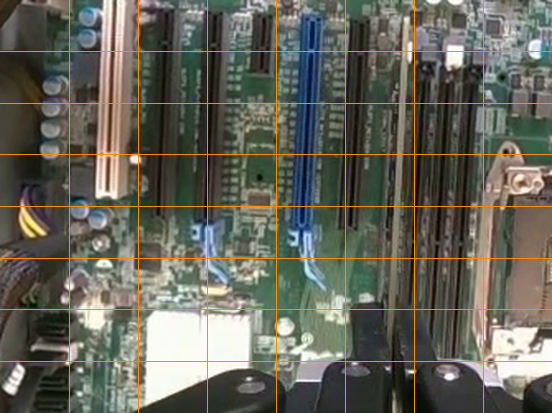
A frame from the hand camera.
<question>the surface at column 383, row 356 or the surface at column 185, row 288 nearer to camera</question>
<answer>the surface at column 383, row 356</answer>
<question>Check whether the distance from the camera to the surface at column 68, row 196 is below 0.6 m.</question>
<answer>yep</answer>
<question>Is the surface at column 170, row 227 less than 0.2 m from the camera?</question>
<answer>nope</answer>
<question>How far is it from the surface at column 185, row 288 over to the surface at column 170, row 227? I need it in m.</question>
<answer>0.027 m</answer>
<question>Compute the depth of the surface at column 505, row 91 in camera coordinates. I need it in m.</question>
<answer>0.268 m</answer>
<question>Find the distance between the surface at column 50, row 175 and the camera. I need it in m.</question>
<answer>0.284 m</answer>
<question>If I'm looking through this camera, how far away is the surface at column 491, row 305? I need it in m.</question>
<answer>0.280 m</answer>
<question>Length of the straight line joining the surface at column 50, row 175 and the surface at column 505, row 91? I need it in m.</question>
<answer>0.197 m</answer>
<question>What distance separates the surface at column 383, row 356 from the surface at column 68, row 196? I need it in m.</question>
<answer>0.197 m</answer>
